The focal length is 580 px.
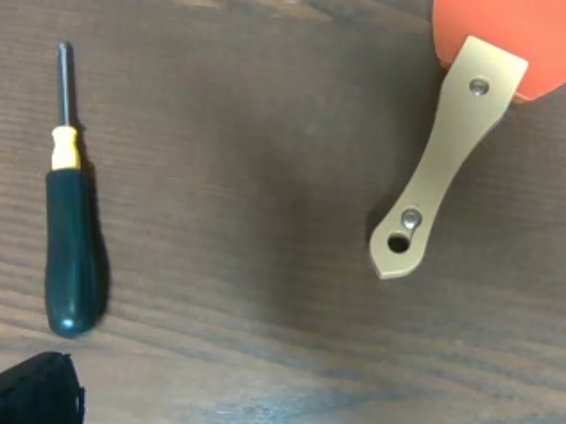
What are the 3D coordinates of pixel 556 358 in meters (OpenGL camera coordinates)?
(0.124, -0.067, -0.252)

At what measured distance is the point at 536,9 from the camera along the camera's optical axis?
0.933ft

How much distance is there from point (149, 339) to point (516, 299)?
0.170 meters

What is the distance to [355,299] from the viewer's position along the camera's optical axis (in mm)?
270

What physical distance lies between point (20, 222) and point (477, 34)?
244 mm

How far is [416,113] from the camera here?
0.290 m

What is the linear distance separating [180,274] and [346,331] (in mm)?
82

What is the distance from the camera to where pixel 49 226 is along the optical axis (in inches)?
11.10

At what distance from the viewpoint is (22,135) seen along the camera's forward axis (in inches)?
12.25

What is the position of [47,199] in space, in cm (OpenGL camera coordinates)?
(-10.7, 0.6, -28.7)

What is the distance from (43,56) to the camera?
0.322 metres

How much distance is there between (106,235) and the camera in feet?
0.959

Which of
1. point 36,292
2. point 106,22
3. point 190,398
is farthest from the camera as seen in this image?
point 106,22

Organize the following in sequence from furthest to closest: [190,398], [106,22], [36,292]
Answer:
[106,22]
[36,292]
[190,398]

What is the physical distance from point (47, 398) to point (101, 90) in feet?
0.801

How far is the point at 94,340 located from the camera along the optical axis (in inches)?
11.03

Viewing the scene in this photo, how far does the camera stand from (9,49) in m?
0.325

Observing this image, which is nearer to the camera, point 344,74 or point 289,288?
point 289,288

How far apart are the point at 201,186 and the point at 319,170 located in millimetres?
58

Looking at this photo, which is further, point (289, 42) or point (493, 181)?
point (289, 42)

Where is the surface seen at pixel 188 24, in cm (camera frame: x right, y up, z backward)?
(-4.9, 10.1, -31.8)

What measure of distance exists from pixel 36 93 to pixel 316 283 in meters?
0.175

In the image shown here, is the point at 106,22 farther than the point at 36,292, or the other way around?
the point at 106,22
